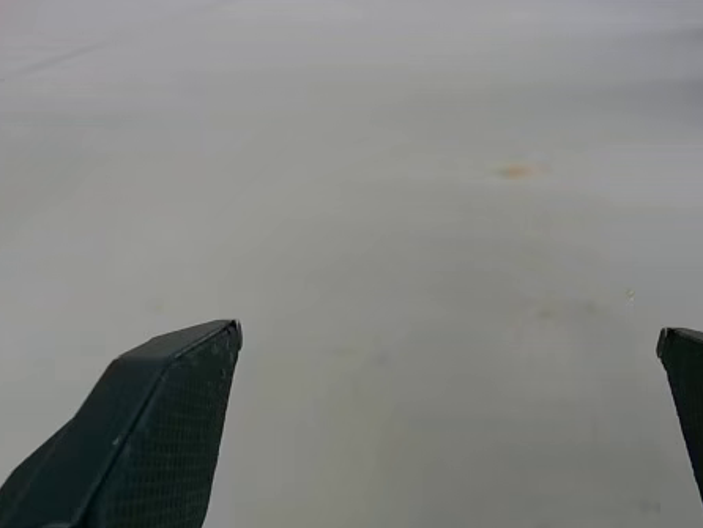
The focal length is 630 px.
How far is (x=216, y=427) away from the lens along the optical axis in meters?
0.090

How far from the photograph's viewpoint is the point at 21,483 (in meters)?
0.061

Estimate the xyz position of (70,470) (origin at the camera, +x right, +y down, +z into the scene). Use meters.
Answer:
(-0.027, 0.020, 0.061)

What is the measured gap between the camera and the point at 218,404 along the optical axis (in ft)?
0.300

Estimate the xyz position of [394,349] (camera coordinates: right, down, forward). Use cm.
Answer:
(1.2, 2.3, 16.4)

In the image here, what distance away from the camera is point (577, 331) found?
162mm

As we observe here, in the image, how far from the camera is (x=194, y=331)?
0.311 feet

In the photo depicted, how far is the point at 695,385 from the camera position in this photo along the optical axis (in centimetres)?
8.6

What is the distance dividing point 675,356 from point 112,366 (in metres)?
0.081

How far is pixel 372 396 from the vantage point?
149mm

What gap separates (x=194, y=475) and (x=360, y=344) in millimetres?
89

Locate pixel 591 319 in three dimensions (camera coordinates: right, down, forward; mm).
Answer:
(66, 15, 165)

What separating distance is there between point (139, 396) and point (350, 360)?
0.095m

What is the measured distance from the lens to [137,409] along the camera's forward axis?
0.222ft

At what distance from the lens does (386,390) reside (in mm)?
151
